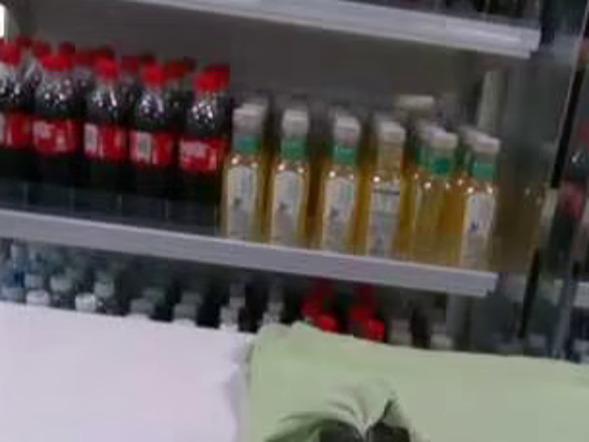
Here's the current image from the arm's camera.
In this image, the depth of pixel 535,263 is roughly 88.7 centimetres.
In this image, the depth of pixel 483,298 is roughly 102.3 centimetres.
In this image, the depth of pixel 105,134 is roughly 95.9 centimetres.
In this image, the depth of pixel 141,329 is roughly 42.4 centimetres.
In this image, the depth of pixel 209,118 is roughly 96.0 centimetres.
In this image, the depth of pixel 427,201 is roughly 97.8 centimetres.
